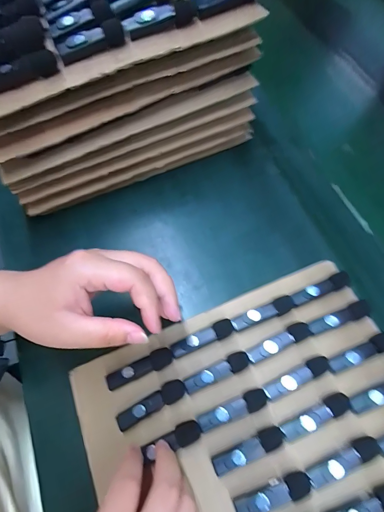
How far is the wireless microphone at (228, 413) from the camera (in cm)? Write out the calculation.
Edge pixels: (200, 427), (266, 394)
Real size across the view ~ 6.6 cm
Size in the image = sqrt((266 - 200)**2 + (427 - 394)**2) = 74 px
Focal length ~ 290 px
Distance = focal length * real size / size in the image = 290 * 6.6 / 74 = 25.9 cm
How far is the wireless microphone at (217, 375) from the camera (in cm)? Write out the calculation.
Edge pixels: (185, 388), (248, 356)
Real size across the view ~ 6.7 cm
Size in the image = sqrt((248 - 185)**2 + (388 - 356)**2) = 71 px
Distance = focal length * real size / size in the image = 290 * 6.7 / 71 = 27.4 cm
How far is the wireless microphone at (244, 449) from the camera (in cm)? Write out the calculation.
Edge pixels: (214, 469), (282, 432)
Real size across the view ~ 6.6 cm
Size in the image = sqrt((282 - 214)**2 + (469 - 432)**2) = 77 px
Distance = focal length * real size / size in the image = 290 * 6.6 / 77 = 24.9 cm
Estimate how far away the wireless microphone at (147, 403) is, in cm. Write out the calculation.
Edge pixels: (118, 424), (184, 384)
Real size across the view ~ 7.1 cm
Size in the image = sqrt((184 - 118)**2 + (424 - 384)**2) = 77 px
Distance = focal length * real size / size in the image = 290 * 7.1 / 77 = 26.7 cm
